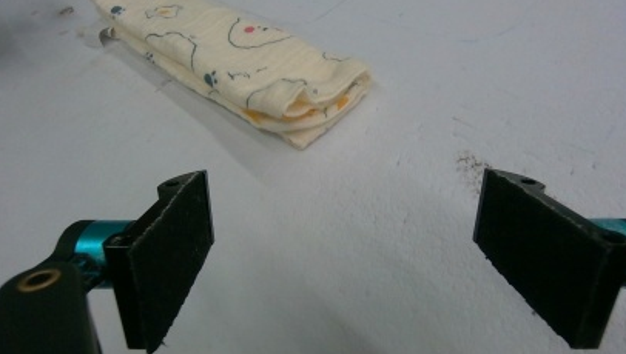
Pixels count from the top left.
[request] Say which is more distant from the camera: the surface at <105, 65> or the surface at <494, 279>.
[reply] the surface at <105, 65>
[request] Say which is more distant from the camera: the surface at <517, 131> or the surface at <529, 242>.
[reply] the surface at <517, 131>
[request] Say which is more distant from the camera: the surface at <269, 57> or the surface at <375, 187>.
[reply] the surface at <269, 57>
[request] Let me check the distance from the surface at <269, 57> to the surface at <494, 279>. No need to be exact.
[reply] 17 centimeters
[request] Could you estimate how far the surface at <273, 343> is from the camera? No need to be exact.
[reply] 13 centimeters
